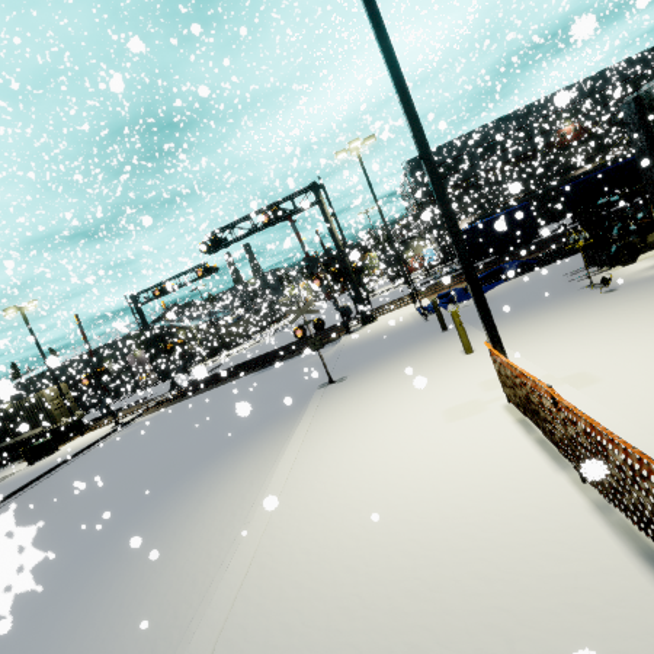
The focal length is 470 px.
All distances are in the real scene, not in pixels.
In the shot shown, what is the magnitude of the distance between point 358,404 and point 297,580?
21.1ft

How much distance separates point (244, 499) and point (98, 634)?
11.0 ft

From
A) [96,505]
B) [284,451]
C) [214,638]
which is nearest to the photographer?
[214,638]

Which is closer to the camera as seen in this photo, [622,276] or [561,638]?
[561,638]

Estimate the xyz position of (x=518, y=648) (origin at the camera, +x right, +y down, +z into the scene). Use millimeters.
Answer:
(1363, 2320, 3263)

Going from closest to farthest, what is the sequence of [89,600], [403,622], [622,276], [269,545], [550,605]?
[550,605] < [403,622] < [269,545] < [89,600] < [622,276]

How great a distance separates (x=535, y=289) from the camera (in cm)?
1791

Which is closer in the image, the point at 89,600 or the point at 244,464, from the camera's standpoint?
the point at 89,600

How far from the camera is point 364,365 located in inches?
629

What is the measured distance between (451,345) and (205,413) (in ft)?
41.4

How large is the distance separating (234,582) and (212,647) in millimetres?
1009

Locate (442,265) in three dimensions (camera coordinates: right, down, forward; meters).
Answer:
(14.32, -7.42, 59.60)

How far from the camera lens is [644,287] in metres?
12.2

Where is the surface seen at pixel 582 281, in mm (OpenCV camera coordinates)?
(8469, -1438, 16056)

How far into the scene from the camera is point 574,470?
5.18m

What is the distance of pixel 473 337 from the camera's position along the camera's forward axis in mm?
13543

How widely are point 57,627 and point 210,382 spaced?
982 inches

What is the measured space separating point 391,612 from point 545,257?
24395mm

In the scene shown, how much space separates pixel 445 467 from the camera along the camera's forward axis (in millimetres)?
6403

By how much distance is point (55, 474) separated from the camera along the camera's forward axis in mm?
21548

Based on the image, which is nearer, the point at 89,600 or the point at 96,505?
the point at 89,600

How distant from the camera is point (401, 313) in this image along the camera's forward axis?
26.6 meters

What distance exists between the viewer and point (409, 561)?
468 centimetres
